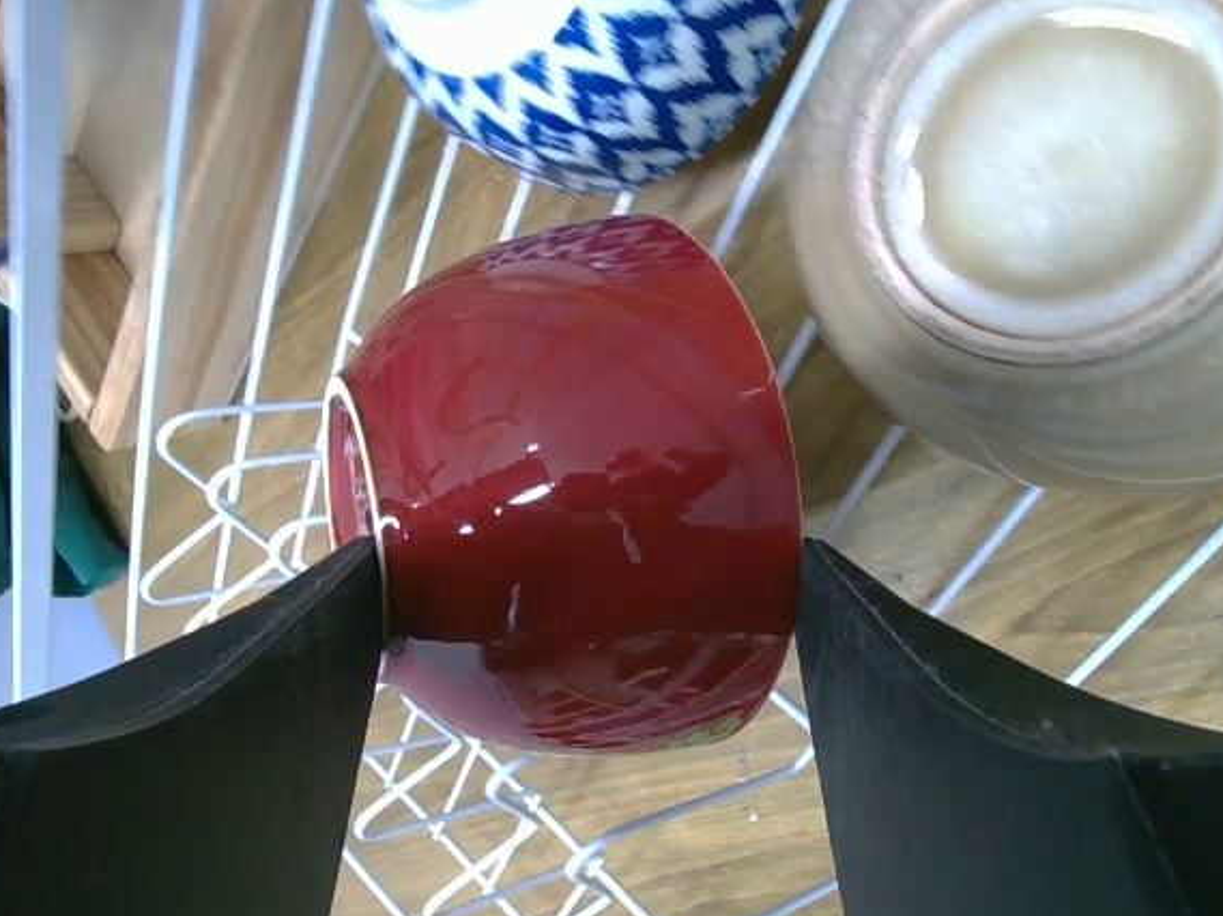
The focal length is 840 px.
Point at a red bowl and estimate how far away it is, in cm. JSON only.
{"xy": [564, 454], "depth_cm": 12.9}
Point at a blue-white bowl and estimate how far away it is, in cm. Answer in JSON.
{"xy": [592, 54], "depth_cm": 16.6}
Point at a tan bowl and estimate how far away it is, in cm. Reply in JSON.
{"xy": [1049, 211], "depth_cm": 11.0}
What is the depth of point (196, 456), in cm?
41.1
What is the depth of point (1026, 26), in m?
0.108
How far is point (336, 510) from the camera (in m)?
0.161
